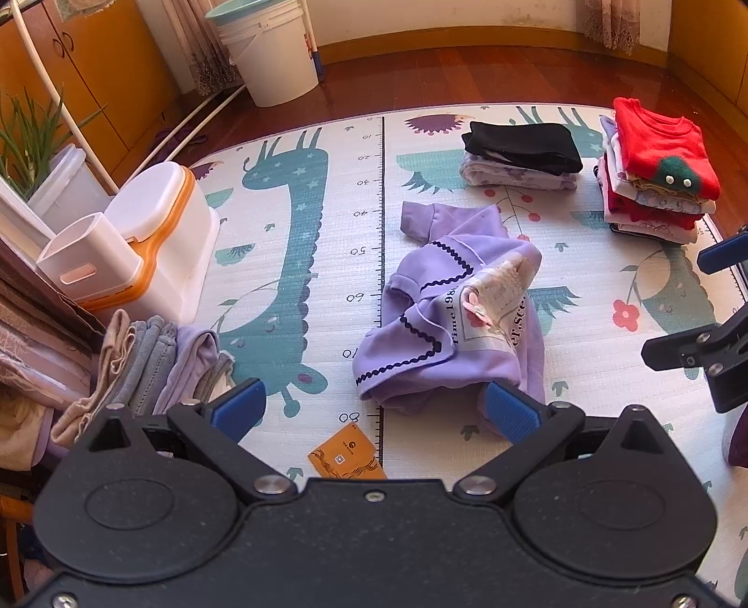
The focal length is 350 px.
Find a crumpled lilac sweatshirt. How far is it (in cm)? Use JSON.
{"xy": [461, 323], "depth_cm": 37.8}
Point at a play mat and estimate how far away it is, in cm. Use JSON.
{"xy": [299, 262], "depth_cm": 65.6}
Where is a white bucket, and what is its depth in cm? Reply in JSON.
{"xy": [269, 52], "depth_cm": 96.1}
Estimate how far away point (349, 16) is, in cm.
110.6
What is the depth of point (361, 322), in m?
0.56
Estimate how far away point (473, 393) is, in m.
0.46
